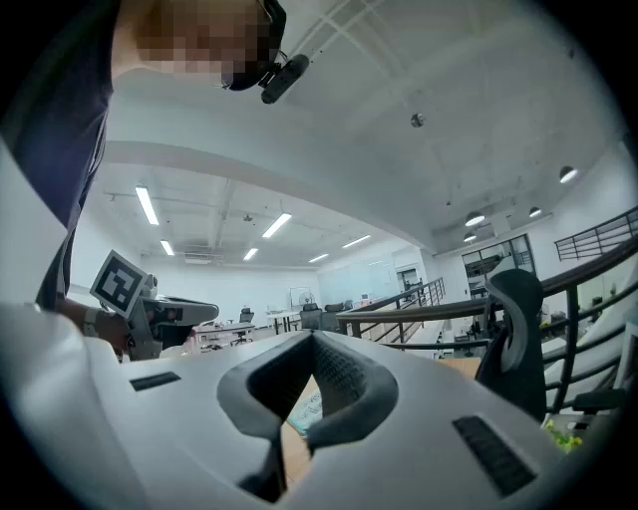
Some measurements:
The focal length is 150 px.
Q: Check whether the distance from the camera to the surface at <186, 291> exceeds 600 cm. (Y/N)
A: N.
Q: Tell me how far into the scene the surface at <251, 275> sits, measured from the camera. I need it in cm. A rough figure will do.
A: 487 cm.
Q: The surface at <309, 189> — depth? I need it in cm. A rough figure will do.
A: 135 cm.
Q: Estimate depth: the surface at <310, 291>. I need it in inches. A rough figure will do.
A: 224 in.
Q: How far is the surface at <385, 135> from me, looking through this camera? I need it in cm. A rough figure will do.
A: 195 cm.
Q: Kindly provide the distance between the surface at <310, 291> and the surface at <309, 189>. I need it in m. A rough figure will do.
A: 4.78 m.
